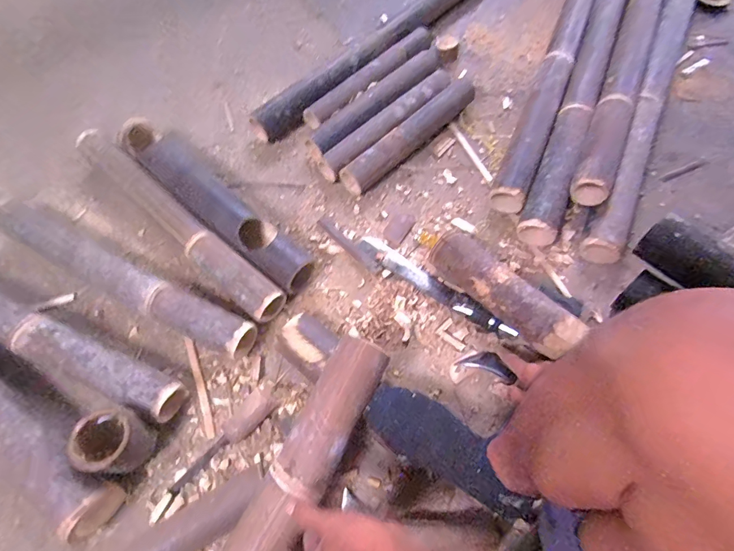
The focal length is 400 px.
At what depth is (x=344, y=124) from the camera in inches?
32.96

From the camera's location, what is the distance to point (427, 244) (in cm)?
77.2

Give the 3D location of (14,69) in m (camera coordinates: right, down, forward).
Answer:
(-0.852, -0.499, 0.977)

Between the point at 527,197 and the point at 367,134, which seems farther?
the point at 367,134

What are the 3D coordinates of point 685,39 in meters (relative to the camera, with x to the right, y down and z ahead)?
(0.785, -0.581, 0.997)

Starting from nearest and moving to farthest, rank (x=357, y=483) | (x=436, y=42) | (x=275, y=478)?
1. (x=275, y=478)
2. (x=357, y=483)
3. (x=436, y=42)

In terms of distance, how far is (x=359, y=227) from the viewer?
0.789 metres

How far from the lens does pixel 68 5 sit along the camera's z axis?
102.1cm

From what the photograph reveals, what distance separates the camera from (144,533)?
1.864ft

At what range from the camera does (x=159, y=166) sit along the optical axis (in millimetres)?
784

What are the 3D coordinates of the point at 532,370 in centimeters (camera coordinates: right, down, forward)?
(23.1, 13.2, 56.5)

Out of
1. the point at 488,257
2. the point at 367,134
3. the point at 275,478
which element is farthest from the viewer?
the point at 367,134

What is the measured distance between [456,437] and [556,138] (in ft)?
1.978

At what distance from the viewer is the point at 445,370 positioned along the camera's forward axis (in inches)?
26.42

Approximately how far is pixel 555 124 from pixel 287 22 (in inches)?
27.50

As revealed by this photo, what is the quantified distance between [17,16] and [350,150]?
0.881 meters

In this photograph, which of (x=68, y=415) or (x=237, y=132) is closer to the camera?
(x=68, y=415)

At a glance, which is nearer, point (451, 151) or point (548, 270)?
point (548, 270)

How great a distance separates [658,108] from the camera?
87.6cm

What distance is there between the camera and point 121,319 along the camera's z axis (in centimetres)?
71.5

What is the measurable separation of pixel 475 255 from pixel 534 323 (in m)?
0.143

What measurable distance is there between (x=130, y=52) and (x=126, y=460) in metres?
1.073

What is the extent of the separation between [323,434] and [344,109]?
2.214 feet
